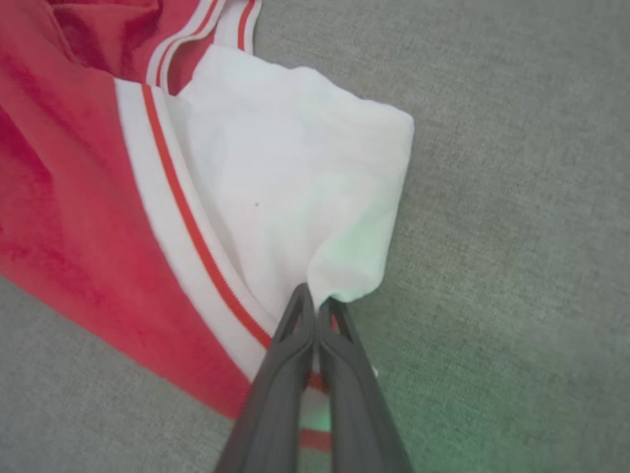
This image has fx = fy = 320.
So how far away from us is the spot at pixel [271, 171] in this picture? Report lengths in metres. Digits only.
=> 0.12
Does the spot at pixel [196, 256] sit beyond the 0.2 m mark from the camera? (Y/N)
=> N
Tell me how far into the scene the spot at pixel [245, 235] sits, measured from the camera. Report lengths in metres. Digits only.
=> 0.12
Tell me the distance from the camera to the spot at pixel [441, 286]. Report lengths in metres. Digits only.
=> 0.12
